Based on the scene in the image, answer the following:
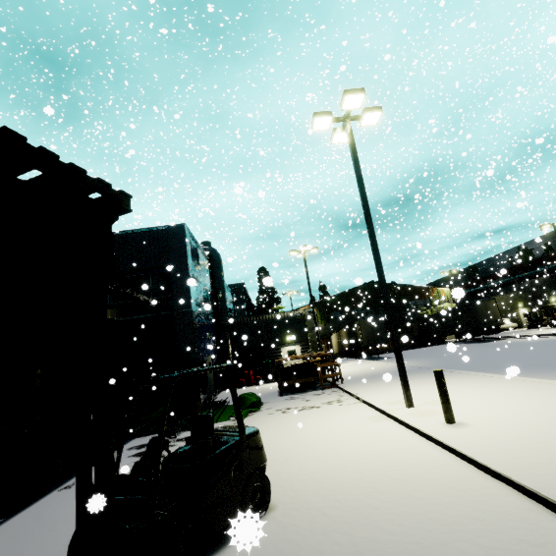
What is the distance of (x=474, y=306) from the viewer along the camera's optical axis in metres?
31.4

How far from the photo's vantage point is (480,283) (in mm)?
50535

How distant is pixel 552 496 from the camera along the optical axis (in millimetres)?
3660

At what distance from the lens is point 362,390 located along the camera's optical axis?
514 inches

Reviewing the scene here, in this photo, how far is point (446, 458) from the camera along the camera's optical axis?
5566 millimetres

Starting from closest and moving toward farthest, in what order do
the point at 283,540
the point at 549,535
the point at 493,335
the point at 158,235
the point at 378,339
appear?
the point at 549,535
the point at 283,540
the point at 158,235
the point at 378,339
the point at 493,335

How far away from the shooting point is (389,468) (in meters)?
5.56

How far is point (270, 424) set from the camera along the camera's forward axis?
10.3 meters

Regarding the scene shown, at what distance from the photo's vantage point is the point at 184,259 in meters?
17.9

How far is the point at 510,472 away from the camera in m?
4.38

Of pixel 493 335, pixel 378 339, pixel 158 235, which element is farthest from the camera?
pixel 493 335

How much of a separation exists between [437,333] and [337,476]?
126 ft

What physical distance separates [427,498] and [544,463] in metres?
1.86

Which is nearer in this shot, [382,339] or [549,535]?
[549,535]

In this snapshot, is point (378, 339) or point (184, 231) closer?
point (184, 231)

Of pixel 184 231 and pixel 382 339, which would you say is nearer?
pixel 184 231

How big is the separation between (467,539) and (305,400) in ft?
35.0

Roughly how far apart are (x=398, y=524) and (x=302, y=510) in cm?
140

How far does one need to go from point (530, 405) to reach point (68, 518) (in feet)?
32.8

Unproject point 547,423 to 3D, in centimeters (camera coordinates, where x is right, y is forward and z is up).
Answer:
(526, 600, -286)

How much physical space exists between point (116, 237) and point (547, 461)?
19749mm

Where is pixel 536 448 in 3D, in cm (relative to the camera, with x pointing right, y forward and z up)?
(423, 503, -280)

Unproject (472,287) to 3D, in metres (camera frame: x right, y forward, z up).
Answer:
(32.97, 52.29, -1.68)
